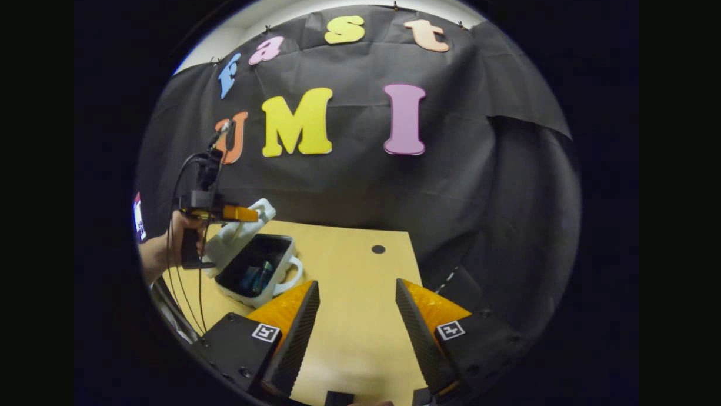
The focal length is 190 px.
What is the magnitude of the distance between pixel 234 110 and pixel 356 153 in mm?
723

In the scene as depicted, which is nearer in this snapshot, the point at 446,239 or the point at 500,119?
the point at 500,119

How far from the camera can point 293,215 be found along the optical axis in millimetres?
981

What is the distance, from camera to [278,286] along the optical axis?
0.506 meters

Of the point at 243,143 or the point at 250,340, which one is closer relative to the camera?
the point at 250,340

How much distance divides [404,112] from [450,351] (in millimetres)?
852

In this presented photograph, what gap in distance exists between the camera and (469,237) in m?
0.917

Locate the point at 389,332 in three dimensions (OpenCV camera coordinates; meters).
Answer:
(0.083, 0.395, 0.410)

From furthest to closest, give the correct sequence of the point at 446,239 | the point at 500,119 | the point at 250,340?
the point at 446,239
the point at 500,119
the point at 250,340

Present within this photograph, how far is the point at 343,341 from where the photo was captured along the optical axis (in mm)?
379

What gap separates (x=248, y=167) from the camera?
0.887m

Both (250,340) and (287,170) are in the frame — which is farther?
(287,170)

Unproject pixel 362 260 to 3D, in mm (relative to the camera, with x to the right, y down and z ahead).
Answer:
(10, 254, 728)

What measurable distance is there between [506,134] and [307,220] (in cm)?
112.3

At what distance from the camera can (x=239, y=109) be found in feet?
2.462

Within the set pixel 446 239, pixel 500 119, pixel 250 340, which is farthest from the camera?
pixel 446 239

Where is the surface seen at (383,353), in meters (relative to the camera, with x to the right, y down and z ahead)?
(0.064, 0.427, 0.342)

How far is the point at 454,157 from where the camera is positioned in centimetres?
77.4

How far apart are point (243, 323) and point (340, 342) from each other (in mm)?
462

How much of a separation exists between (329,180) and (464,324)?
861mm

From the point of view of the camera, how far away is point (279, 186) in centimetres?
91.6

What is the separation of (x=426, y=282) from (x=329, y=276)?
0.746 meters

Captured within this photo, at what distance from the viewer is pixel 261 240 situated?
2.243 ft
